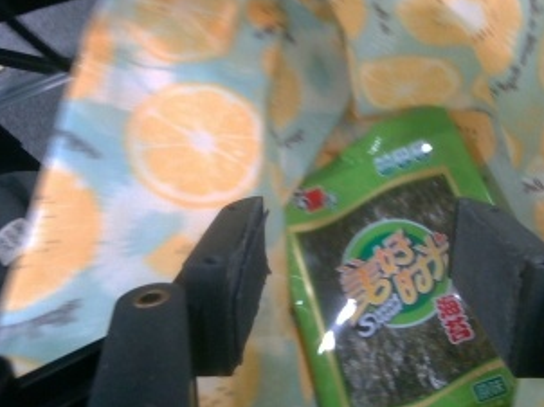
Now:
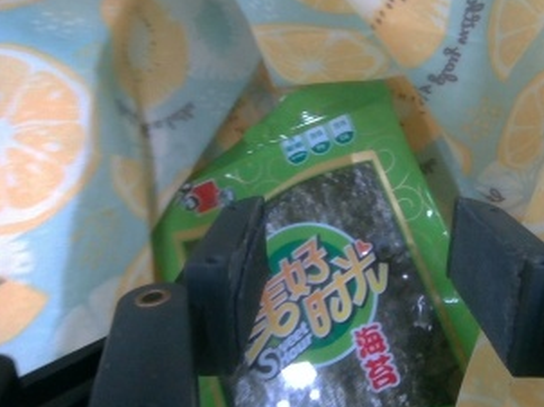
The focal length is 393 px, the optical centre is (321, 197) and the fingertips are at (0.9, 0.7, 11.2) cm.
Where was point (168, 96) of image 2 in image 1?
[286, 124]
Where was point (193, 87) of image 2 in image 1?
[303, 117]
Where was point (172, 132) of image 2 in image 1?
[288, 151]
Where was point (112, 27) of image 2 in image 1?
[270, 76]
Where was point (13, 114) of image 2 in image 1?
[216, 129]
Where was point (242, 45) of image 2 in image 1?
[336, 87]
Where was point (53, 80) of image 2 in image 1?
[239, 109]
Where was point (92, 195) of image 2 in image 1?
[262, 188]
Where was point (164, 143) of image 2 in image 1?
[284, 158]
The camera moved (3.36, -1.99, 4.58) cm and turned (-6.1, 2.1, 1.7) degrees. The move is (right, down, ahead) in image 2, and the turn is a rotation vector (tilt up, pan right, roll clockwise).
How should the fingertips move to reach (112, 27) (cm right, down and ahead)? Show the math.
In image 1: (270, 76)
Lens distortion: small
With the camera's turn undone = (270, 76) rotated by (6.1, -2.1, -1.7) degrees = (249, 29)
Parallax in x = 249 − 112 = 137 px
Pixels from centre = 249 − 321 = -72 px
Depth = (focal length × move right − pixels from centre × move ahead) / parallax = (393 × 3.36 − (-72) × 4.58) / 137 = (1320.48 − (-329.76)) / 137 = 1650.24 / 137 = 12.0 cm
Right of the camera ≈ -6.5 cm
Down from the camera ≈ -5.3 cm
Offset = (right, down, depth) − fingertips = (-6.5, -5.3, 12.0) − (0.9, 0.7, 11.2) = (-7.4, -6.0, 0.8) cm
Between the fingers? no
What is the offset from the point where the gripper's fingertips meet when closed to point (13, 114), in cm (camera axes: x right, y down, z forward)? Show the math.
In image 1: (216, 129)
Lens distortion: small
With the camera's turn undone = (216, 129) rotated by (6.1, -2.1, -1.7) degrees = (195, 87)
Parallax in x = 195 − 13 = 182 px
Pixels from centre = 195 − 321 = -126 px
Depth = (focal length × move right − pixels from centre × move ahead) / parallax = (393 × 3.36 − (-126) × 4.58) / 182 = (1320.48 − (-577.08)) / 182 = 1897.56 / 182 = 10.4 cm
Right of the camera = (x − centre x) × depth / focal length = (13 − 321) × 10.4 / 393 = -8.2 cm
Down from the camera = (y − centre y) × depth / focal length = (114 − 197) × 10.4 / 393 = -2.2 cm
Offset = (right, down, depth) − fingertips = (-8.2, -2.2, 10.4) − (0.9, 0.7, 11.2) = (-9.1, -2.9, -0.8) cm
Between the fingers? no
